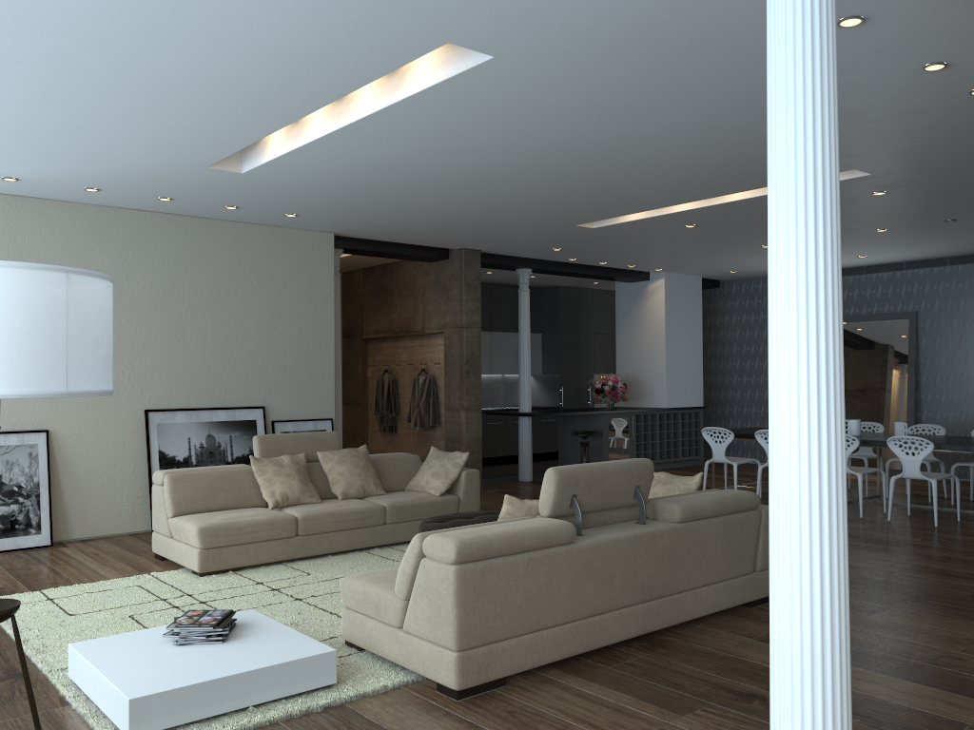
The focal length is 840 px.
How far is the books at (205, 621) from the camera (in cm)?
403.9
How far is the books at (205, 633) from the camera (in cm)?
403.9
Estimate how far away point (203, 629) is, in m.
4.032
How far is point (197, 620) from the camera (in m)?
4.033
